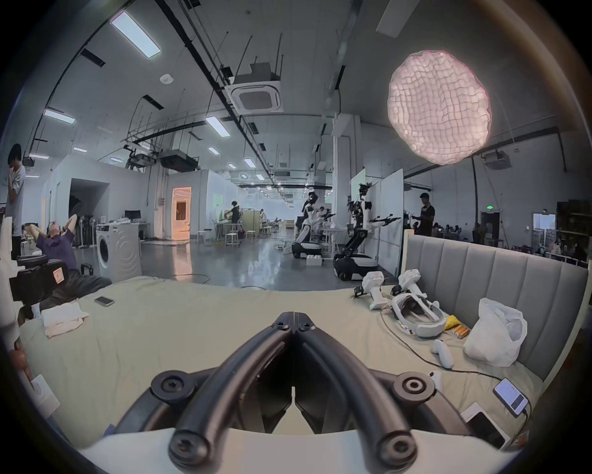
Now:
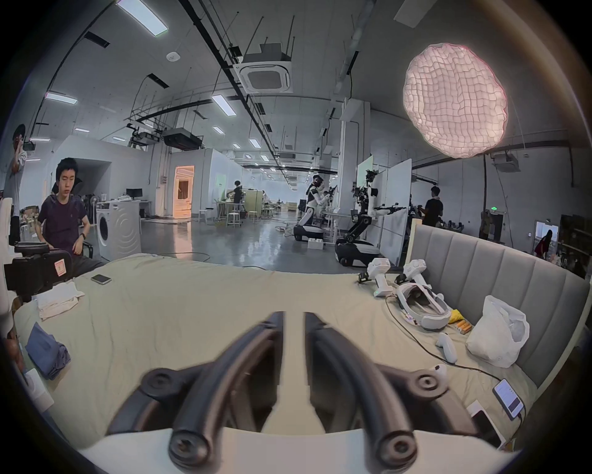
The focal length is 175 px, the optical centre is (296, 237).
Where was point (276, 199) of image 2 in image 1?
[273, 218]
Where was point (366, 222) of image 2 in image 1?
[362, 235]
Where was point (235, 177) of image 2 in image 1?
[232, 197]
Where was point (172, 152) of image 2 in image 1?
[169, 174]
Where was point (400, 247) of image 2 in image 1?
[398, 257]
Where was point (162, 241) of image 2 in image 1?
[162, 263]
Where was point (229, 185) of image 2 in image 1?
[226, 205]
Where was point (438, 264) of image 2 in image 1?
[432, 272]
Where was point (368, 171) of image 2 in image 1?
[361, 185]
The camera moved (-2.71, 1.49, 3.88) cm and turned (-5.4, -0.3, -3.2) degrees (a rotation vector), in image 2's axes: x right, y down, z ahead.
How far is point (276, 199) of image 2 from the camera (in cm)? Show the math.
Match in image 1: (273, 218)
Lens distortion: small
Without the rotation = (273, 218) rotated by (5.4, 0.3, 3.2) degrees = (275, 200)
Parallax in x = 275 - 276 = -1 px, too small to triangulate
Estimated depth ~ 696.8 cm
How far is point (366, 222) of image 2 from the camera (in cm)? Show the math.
Match in image 1: (362, 235)
Lens distortion: small
Without the rotation = (362, 235) rotated by (5.4, 0.3, 3.2) degrees = (364, 222)
Parallax in x = 364 - 366 = -2 px, too small to triangulate
Estimated depth ~ 256.8 cm
